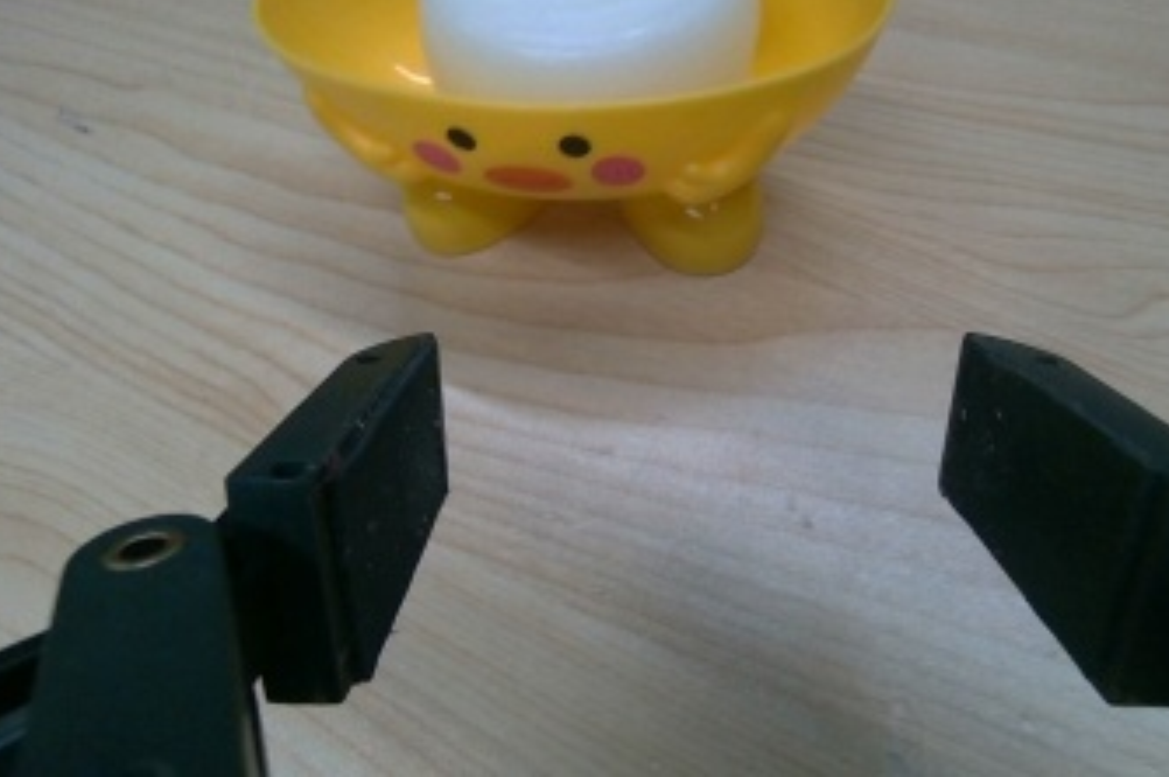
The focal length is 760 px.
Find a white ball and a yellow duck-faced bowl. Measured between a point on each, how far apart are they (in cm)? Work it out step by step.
White ball: at (589, 8), depth ≈ 13.1 cm
Yellow duck-faced bowl: at (523, 141), depth ≈ 13.3 cm
Difference across the image ≈ 2.5 cm
Depth difference = 13.3 - 13.1 = 0.2 cm
Straight-line distance = sqrt(difference across the image^2 + depth difference^2) = sqrt(2.5^2 + 0.2^2) = 2.5 cm
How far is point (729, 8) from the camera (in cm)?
13.7
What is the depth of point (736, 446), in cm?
15.3
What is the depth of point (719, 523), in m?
0.14
